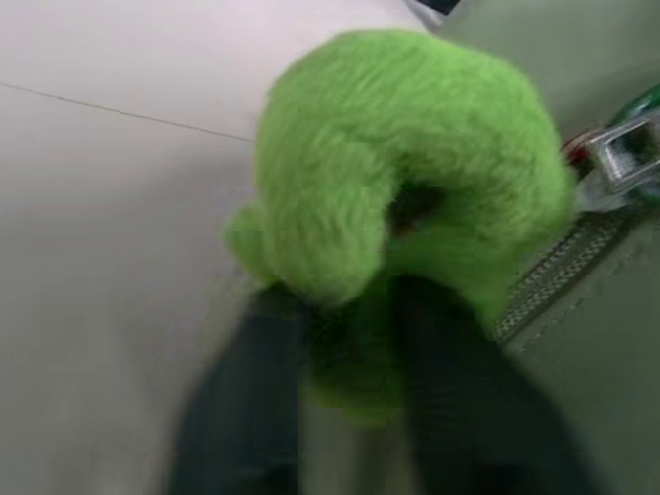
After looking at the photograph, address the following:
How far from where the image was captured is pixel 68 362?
0.441 ft

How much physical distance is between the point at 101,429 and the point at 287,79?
0.096 meters

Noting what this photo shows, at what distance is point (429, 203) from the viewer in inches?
3.40

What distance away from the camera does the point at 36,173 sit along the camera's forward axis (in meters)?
0.173

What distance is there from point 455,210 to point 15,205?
0.449 ft

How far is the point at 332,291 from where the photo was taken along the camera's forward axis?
8.0 centimetres

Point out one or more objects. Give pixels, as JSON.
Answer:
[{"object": "green plush keychain", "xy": [403, 197]}]

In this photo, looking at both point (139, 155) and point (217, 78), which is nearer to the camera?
point (139, 155)

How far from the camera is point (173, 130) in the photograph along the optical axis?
230 mm

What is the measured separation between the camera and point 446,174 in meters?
0.077

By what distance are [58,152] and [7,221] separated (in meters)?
0.040

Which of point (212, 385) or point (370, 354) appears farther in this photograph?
point (370, 354)

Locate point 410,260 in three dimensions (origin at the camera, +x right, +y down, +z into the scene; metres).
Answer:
(0.013, 0.002, 0.090)

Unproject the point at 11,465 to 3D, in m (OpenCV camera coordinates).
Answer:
(-0.068, 0.047, 0.112)

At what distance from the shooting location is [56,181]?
0.573 feet

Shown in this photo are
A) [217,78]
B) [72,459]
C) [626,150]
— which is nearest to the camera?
[626,150]

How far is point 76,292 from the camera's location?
0.493 feet

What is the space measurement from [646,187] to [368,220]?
0.047 meters
